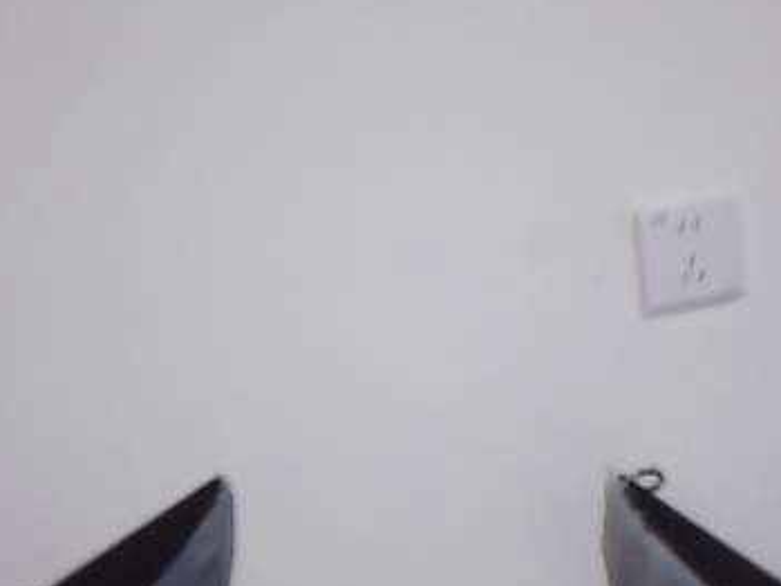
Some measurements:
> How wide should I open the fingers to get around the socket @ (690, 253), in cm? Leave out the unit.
9.4
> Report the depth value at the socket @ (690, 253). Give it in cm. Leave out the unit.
84.0
